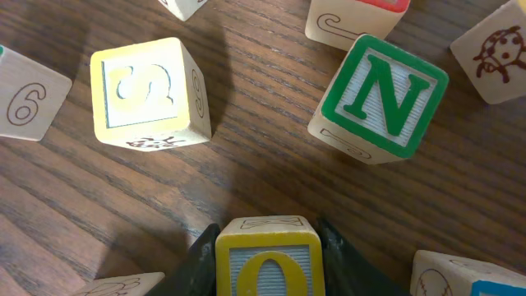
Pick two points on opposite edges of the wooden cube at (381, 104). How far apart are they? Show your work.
True span: about 3.0 cm
Endpoints: (333, 79), (426, 128)
Span in the image = sqrt((426 - 333)^2 + (128 - 79)^2) = 105 px
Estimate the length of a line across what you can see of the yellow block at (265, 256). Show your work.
True span: about 2.9 cm
Endpoints: (216, 256), (321, 256)
Span in the image = 321 - 216 = 105 px
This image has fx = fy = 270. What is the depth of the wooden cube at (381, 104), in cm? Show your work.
Depth = focal length * true span / span in the image = 270 * 3.0 / 105 = 7.7 cm
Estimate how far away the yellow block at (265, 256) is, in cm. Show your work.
Depth = focal length * true span / span in the image = 270 * 2.9 / 105 = 7.5 cm
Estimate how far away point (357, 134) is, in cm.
7.7
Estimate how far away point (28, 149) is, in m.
0.112
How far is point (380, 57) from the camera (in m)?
0.079
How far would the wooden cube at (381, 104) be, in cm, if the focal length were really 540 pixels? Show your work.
Depth = focal length * true span / span in the image = 540 * 3.0 / 105 = 15.4 cm
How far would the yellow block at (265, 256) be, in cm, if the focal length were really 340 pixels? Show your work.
Depth = focal length * true span / span in the image = 340 * 2.9 / 105 = 9.4 cm
